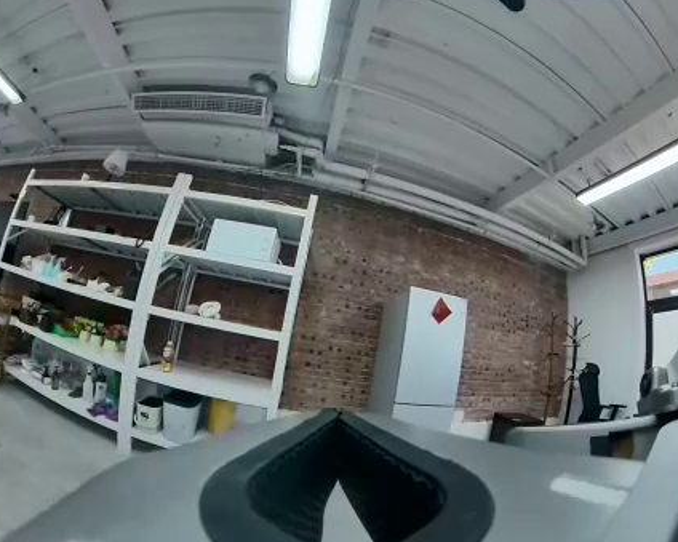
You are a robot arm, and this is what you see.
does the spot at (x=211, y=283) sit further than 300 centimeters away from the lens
nope
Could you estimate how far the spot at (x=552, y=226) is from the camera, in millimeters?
2674 millimeters
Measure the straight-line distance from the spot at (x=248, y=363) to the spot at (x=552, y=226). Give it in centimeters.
402.0 centimeters
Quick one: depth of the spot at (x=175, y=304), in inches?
72.9 inches
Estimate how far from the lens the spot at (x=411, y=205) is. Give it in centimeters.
238.0 centimeters
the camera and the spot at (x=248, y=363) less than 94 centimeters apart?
nope
